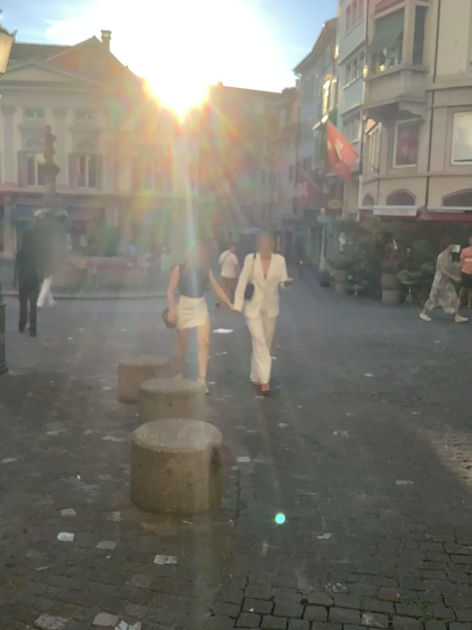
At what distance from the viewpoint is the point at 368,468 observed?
13.9ft

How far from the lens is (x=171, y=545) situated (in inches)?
120

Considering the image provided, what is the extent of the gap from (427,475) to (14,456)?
2.54 m

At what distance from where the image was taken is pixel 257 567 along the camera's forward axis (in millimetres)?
2897

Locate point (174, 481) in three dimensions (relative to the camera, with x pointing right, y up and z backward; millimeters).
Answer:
(-313, -846, -3405)

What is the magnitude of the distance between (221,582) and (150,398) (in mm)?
2227

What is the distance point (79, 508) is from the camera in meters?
3.36

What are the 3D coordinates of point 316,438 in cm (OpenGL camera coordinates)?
(59, -90, -491)

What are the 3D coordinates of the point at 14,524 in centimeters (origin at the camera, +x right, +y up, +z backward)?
(-104, -98, -313)

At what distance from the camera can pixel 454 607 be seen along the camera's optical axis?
2.61m

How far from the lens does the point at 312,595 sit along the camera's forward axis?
8.77ft

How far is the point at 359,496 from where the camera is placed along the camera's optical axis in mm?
3750

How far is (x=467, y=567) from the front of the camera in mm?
2936

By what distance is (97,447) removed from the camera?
4400 millimetres
